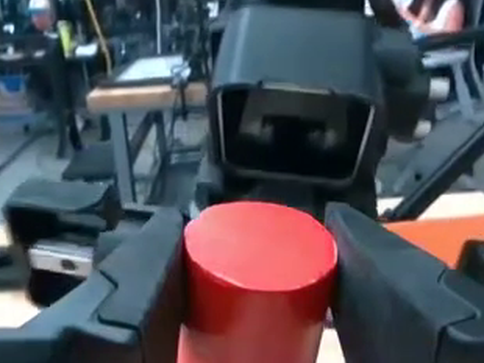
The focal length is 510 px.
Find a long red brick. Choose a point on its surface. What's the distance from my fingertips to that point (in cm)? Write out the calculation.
Where the fingertips would meet: pixel (251, 231), depth ≈ 11.0 cm
Long red brick: pixel (258, 254), depth ≈ 9.0 cm
Ahead = object depth - fingertip depth = 9.0 - 11.0 = -2.0 cm
Right of the fingertips ≈ 0.0 cm
Down from the fingertips ≈ 0.1 cm
Straight-line distance = sqrt(ahead^2 + right^2 + down^2) = sqrt((-2.0)^2 + 0.0^2 + 0.1^2) = 2.0 cm
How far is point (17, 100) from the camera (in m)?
4.99
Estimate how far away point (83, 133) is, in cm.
472.8
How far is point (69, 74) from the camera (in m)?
4.56
